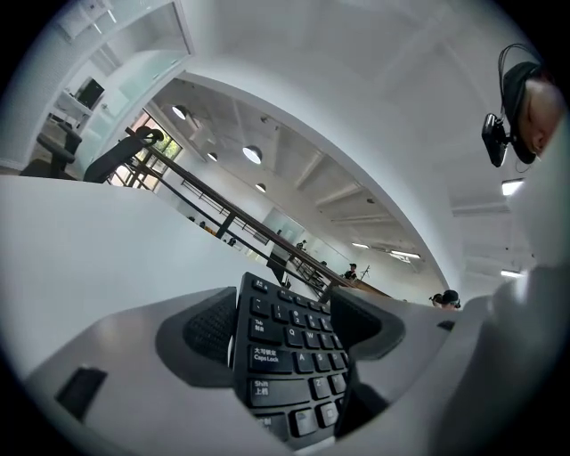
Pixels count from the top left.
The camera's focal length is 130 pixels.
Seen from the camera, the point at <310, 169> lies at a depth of 428.1 centimetres.
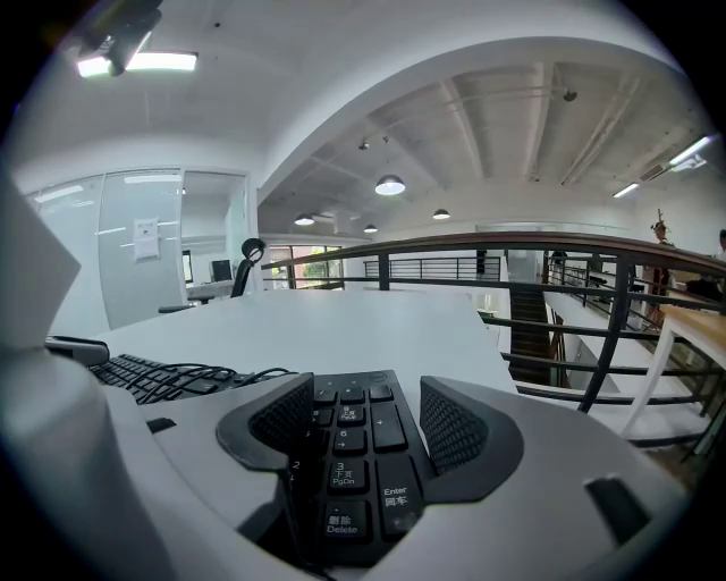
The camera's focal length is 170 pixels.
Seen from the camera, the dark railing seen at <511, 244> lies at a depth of 56.5 centimetres.
